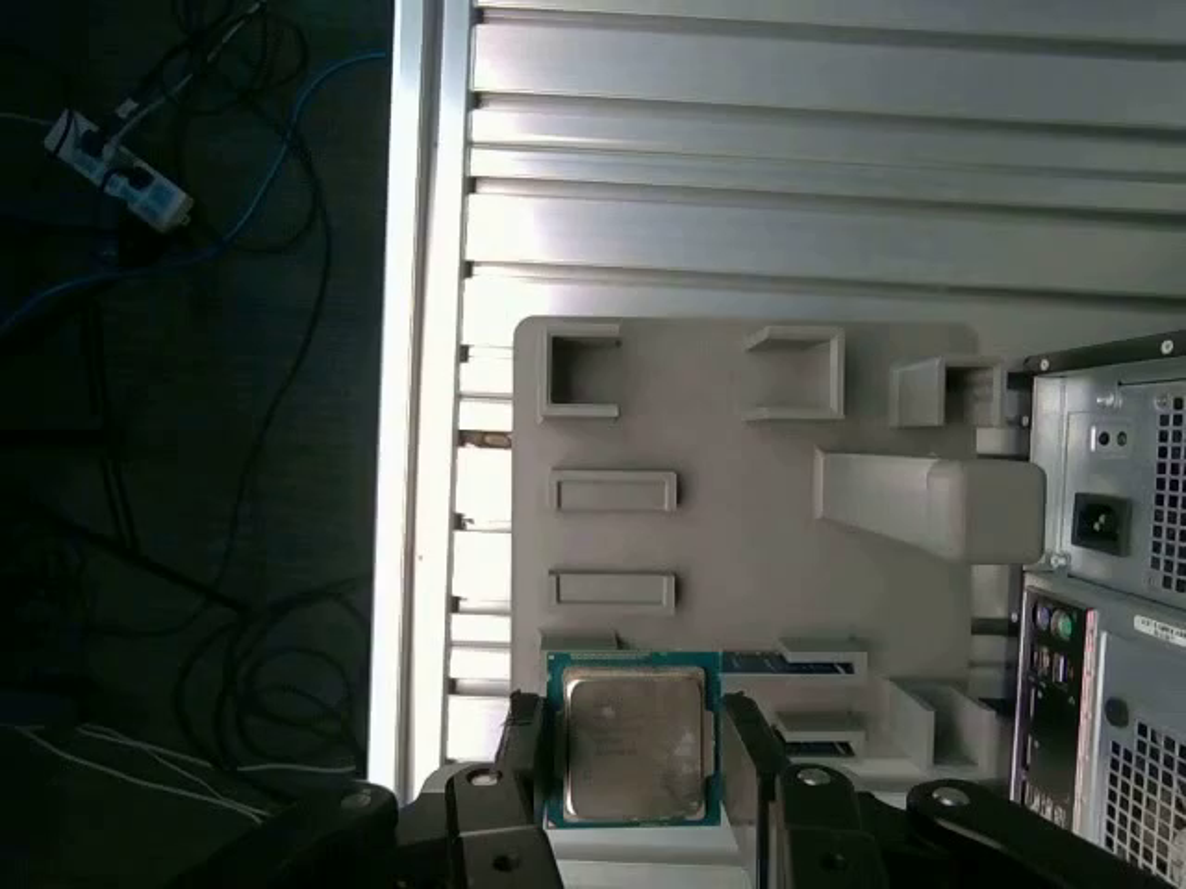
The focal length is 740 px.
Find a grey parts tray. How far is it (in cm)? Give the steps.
Position in the image: (669, 436)
Edge pixels: (742, 649), (745, 321)
Apparent span = √((745 - 742)² + (649 - 321)²) = 328 px
Actual span ≈ 15.4 cm
Distance from the camera = focal length · actual span / apparent span = 740 · 15.4 / 328 = 34.7 cm
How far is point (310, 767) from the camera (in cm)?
120.9
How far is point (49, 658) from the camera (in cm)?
118.8
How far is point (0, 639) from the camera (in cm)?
118.6
